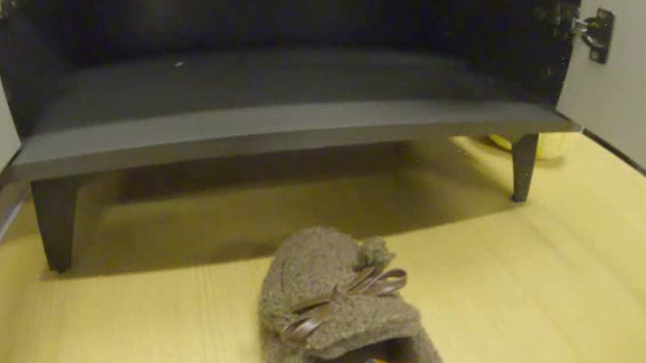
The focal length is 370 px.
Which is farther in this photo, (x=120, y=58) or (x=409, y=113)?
(x=120, y=58)

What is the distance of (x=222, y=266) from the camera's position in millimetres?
282

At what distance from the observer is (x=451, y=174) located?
423 millimetres

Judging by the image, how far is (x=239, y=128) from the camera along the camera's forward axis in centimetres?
22.0

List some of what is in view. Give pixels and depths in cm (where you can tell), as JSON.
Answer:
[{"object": "pale wooden floor", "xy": [562, 291], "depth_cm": 27.8}, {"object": "brown fuzzy slipper", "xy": [322, 348]}, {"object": "shoe cabinet", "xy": [265, 108], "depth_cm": 24.8}]

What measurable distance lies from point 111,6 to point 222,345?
1.339 feet

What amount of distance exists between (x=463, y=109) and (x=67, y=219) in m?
0.332

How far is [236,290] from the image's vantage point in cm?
26.4

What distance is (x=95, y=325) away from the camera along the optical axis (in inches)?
8.46

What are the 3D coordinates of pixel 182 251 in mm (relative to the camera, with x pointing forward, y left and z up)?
(290, 118, -68)

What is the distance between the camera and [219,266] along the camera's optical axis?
28.2 cm

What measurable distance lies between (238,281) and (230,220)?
0.254ft

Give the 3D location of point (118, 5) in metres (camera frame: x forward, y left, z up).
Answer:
(0.324, 0.221, 0.233)

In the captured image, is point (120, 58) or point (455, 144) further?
point (455, 144)

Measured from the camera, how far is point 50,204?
22.2 cm

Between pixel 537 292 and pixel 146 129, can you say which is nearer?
pixel 146 129

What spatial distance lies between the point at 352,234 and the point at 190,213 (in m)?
0.153

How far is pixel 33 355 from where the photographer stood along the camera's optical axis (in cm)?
17.8
